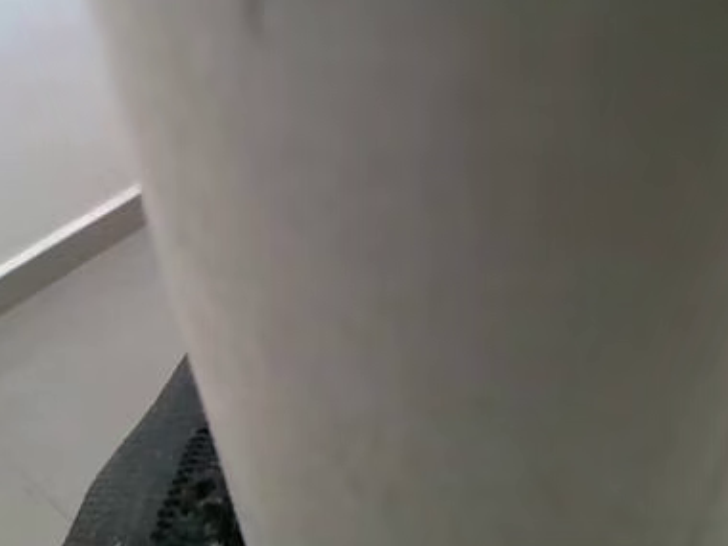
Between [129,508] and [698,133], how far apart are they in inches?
2.14

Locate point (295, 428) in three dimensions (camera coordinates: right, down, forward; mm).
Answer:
(-5, 12, 63)

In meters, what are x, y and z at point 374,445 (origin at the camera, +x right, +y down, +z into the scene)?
(0.001, 0.013, 0.061)

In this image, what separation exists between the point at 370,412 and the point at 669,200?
1.04 inches

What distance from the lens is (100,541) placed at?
6.7 centimetres

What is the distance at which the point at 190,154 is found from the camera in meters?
0.056

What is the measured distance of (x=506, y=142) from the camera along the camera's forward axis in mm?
49

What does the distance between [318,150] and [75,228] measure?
117.2cm

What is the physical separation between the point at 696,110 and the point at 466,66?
0.049ft

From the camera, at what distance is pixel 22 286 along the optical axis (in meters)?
1.110

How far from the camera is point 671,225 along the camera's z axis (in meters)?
0.050

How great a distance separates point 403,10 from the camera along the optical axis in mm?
47

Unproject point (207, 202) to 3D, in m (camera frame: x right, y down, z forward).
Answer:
(-0.011, -0.005, 0.057)

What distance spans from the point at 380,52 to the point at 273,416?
0.031 m

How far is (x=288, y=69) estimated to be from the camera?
0.050 m

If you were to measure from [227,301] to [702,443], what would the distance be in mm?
38

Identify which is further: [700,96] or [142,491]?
[142,491]

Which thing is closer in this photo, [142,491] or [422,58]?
[422,58]

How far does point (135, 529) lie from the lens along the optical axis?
67mm

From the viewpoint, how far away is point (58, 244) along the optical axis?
113.0 centimetres
